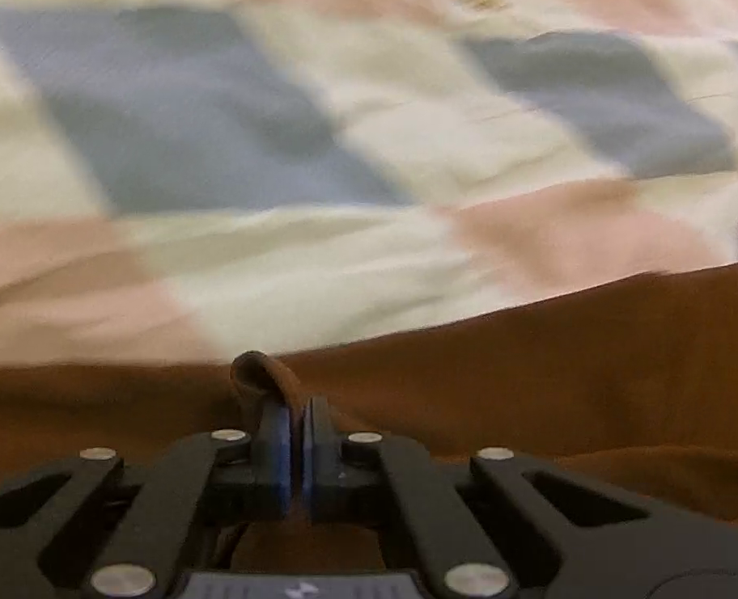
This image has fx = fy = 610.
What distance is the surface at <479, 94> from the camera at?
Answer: 31.7cm.
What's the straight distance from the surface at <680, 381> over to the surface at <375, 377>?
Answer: 14.0cm.
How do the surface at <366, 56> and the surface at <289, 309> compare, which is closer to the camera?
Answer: The surface at <289, 309>.
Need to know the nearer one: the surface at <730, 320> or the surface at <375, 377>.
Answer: The surface at <375, 377>.
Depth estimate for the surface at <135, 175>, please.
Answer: 21.4cm.
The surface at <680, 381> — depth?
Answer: 24.5cm.
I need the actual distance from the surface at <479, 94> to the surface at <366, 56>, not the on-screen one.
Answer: 6.7cm.
